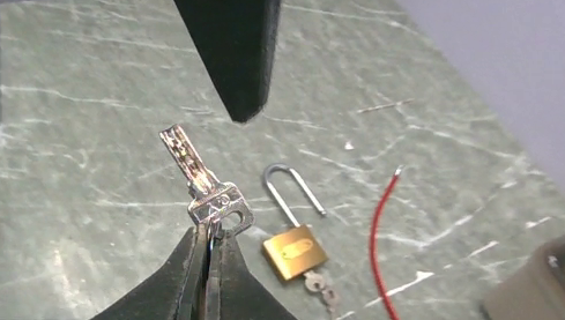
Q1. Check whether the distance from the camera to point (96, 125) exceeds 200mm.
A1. Yep

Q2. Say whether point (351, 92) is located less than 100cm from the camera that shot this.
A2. Yep

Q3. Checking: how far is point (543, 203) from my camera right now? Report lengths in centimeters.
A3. About 69.6cm from the camera.

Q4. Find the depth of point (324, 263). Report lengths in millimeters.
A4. 530mm from the camera.

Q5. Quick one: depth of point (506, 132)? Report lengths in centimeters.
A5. Around 76.1cm.

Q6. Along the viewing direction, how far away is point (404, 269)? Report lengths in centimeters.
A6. About 56.1cm from the camera.

